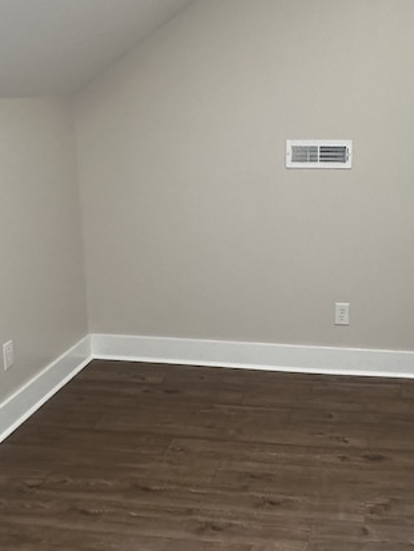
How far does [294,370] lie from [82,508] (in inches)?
60.8

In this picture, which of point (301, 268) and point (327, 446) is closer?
point (327, 446)

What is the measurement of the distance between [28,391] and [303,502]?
1.49m

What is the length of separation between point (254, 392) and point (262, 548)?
1.27 meters

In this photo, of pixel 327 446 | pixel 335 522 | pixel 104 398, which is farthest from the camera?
pixel 104 398

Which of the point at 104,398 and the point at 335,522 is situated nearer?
the point at 335,522

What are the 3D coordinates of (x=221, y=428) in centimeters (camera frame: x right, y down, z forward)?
(7, 70, 325)

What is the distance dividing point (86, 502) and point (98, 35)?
1.97m

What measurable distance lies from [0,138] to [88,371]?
1.40m

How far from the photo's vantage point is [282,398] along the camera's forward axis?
3.54 metres

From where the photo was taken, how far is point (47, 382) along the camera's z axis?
12.0 ft

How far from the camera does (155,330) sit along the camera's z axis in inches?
160

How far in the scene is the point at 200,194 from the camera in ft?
12.4

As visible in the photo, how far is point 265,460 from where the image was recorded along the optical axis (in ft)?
9.69

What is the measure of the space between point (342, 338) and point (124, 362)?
1236 millimetres

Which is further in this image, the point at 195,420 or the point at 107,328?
the point at 107,328

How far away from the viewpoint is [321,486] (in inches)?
108

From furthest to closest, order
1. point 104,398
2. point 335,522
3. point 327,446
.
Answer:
point 104,398
point 327,446
point 335,522

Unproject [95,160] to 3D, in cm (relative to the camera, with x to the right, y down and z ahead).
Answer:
(-59, -62, 389)

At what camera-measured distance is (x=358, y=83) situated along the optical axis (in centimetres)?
344

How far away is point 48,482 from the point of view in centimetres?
288

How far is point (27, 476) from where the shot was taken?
9.59ft

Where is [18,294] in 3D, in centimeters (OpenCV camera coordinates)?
(-85, 8, 335)
